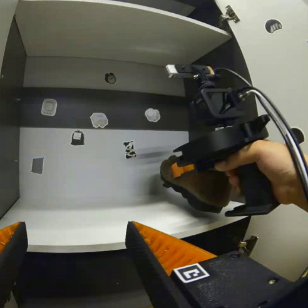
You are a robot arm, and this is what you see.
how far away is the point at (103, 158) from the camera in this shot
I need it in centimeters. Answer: 50.9
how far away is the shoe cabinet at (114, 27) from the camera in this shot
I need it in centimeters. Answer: 34.8
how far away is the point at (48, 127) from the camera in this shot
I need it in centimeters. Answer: 43.9
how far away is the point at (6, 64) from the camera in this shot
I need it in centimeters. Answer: 23.3
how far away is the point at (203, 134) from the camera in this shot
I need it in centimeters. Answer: 56.1
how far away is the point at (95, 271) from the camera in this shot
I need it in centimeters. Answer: 41.2
